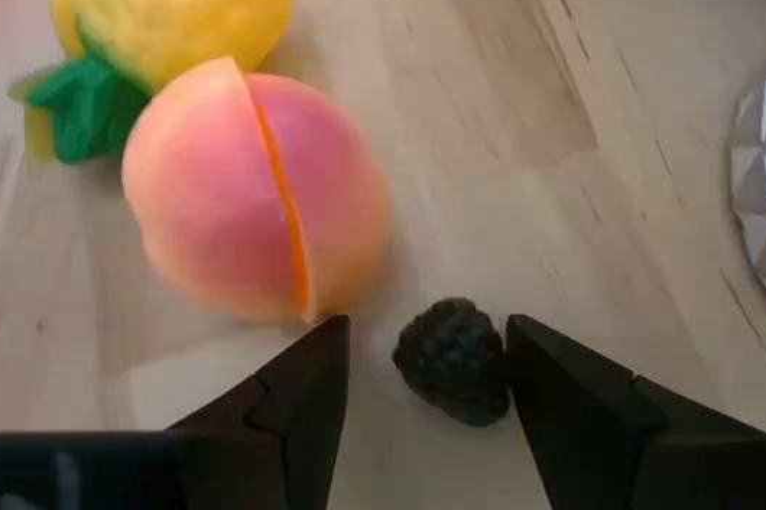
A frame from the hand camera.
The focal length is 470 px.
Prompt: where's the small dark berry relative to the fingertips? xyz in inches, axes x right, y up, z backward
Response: (0.1, -0.1, 0.5)

